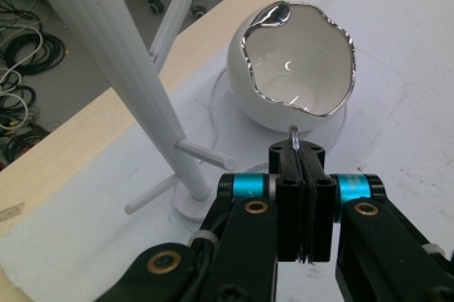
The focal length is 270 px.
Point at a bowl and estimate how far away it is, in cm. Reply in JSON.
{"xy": [291, 66], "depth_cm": 32.8}
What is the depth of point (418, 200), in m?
0.31
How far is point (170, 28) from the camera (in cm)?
12.3
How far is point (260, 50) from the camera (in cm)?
29.8
